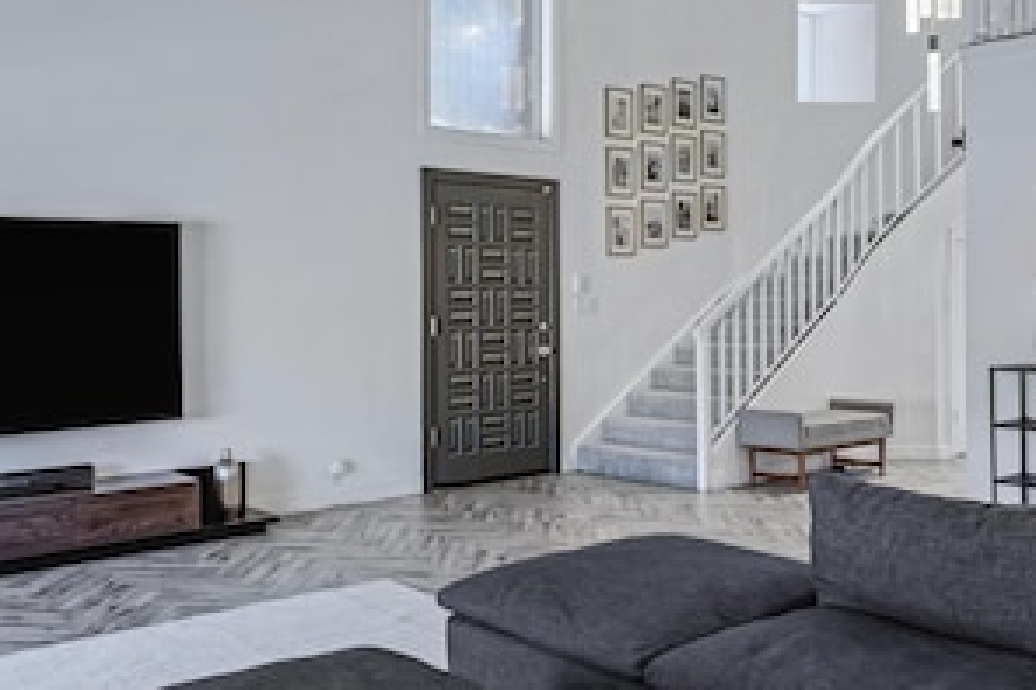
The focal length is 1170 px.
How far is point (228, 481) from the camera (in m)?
6.219
